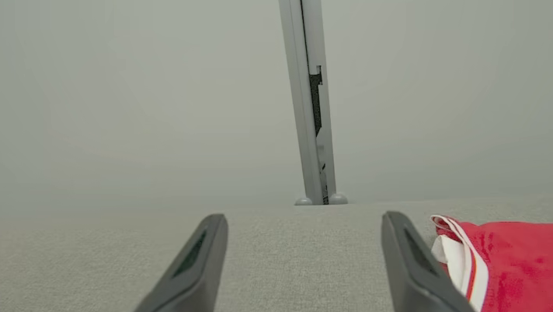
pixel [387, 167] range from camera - 748 mm
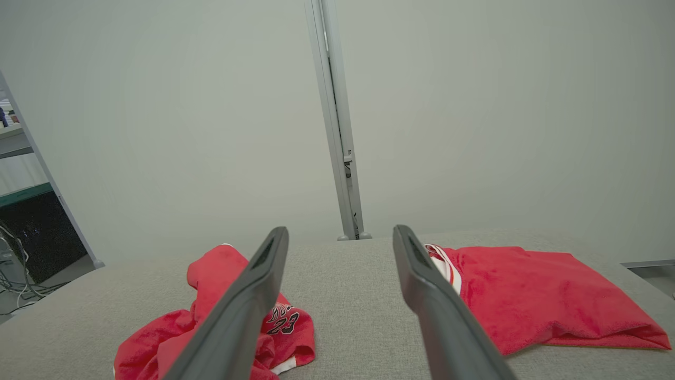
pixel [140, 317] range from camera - 371 mm
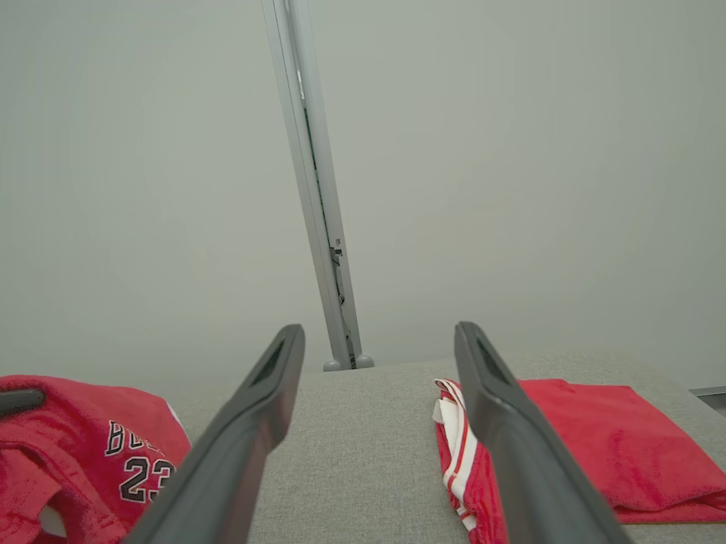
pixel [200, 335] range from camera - 791 mm
